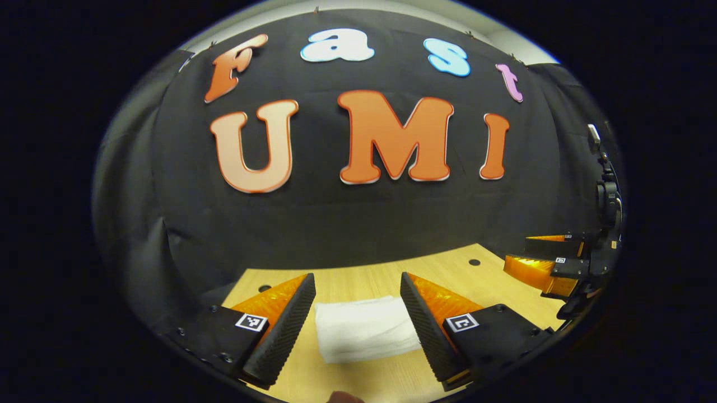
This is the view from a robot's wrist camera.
Estimate the camera's range to the point at (396, 127). Roughly is fine. Reply in plain English.
Close to 44 cm.
the depth at the point at (270, 220)? Roughly is fine. Reply in plain English.
The camera is 53 cm from the point at (270, 220).
Calculate the distance from the point at (273, 138) to the point at (252, 130). Roughly is fine. Reply in plain English.
~8 cm
